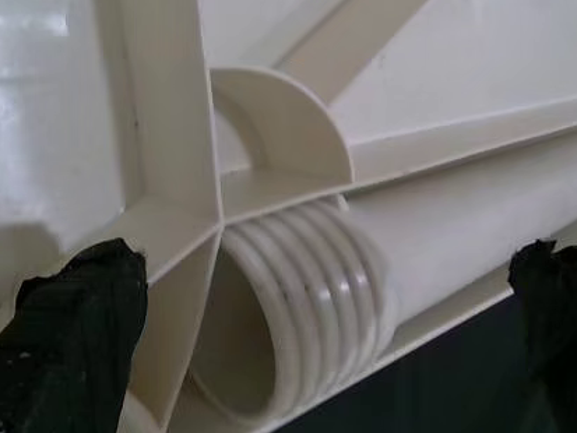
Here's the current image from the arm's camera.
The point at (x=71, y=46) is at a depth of 12.3 centimetres.
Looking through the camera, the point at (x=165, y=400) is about 11.2 centimetres away.
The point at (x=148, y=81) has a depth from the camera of 12.2 centimetres.
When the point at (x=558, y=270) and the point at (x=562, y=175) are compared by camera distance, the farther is the point at (x=562, y=175).
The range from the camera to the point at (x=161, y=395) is 11.4 centimetres.
